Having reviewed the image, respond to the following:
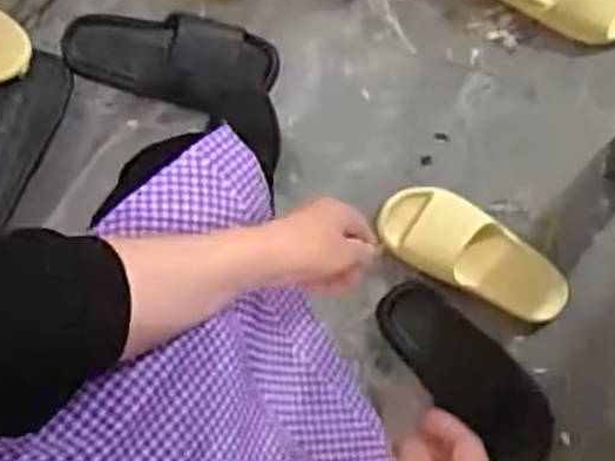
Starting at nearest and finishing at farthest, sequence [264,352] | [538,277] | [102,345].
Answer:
1. [102,345]
2. [264,352]
3. [538,277]

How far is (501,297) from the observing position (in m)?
1.138

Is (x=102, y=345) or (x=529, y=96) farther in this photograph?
(x=529, y=96)

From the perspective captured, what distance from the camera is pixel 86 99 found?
1.221 metres

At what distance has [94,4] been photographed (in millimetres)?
1218

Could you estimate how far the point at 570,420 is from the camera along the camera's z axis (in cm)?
116.7

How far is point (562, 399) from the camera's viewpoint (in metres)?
1.164

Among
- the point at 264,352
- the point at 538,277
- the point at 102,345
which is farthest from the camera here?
the point at 538,277

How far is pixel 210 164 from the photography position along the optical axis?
681mm

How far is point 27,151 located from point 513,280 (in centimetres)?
65.2

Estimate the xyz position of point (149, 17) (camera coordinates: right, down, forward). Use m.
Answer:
(-0.211, -0.286, 1.216)

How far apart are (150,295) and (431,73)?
743 mm

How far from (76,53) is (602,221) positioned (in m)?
0.737

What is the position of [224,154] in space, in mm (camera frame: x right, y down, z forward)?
(-62, -58, 687)

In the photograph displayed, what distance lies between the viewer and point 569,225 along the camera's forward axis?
46.73 inches

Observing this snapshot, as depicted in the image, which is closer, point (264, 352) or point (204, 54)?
point (264, 352)

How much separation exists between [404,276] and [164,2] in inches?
19.03

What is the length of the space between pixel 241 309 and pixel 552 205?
2.115 ft

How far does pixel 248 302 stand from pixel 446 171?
0.584 metres

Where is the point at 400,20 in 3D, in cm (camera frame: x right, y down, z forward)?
(12.8, -28.9, 122.9)

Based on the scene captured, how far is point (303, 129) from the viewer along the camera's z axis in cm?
122.6

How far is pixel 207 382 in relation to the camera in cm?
64.0
